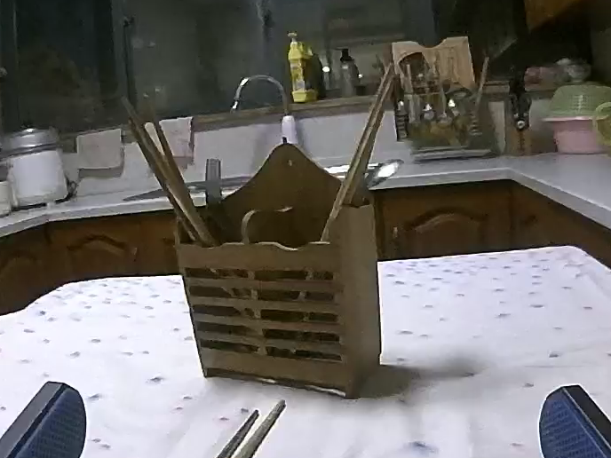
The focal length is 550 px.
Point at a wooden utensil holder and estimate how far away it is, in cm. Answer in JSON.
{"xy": [280, 314], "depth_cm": 40.0}
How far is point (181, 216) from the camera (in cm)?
42.6
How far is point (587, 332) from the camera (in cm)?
41.7
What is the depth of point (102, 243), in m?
1.60
